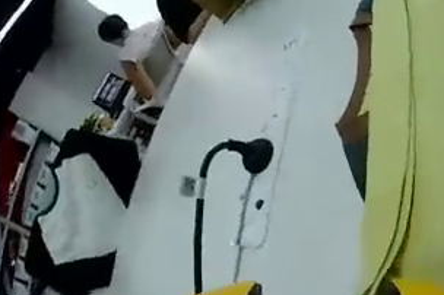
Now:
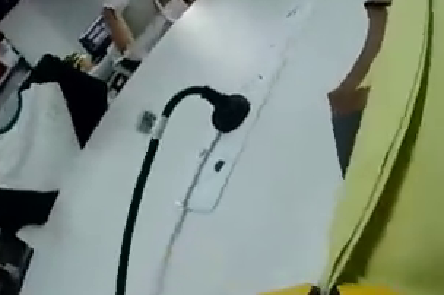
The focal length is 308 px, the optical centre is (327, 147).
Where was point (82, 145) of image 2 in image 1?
[126, 204]
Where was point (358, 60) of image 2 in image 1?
[355, 87]
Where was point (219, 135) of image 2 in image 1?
[252, 177]
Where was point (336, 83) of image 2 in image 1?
[341, 113]
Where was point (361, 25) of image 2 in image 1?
[352, 48]
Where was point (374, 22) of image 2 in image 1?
[362, 45]
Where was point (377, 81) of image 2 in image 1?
[374, 104]
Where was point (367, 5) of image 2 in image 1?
[352, 28]
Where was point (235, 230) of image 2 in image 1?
[285, 258]
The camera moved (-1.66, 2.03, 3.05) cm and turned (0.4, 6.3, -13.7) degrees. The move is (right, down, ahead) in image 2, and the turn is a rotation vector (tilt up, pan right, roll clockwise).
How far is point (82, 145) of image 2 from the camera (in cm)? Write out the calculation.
In image 1: (126, 204)
Lens distortion: too large to triangulate
Estimated depth: about 59.4 cm
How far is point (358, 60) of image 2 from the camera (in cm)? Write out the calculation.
In image 1: (355, 87)
Lens distortion: small
Without the rotation = (355, 87) rotated by (-0.4, -6.3, 13.7) degrees = (334, 94)
Shift in y = 94 - 60 = 34 px
Pixels from centre = 94 - 147 = -53 px
Depth = (focal length * move down - pixels from centre * move ahead) / shift = (308 * 2.03 - (-53) * 3.05) / 34 = (625.24 - (-161.65)) / 34 = 786.89 / 34 = 23.1 cm
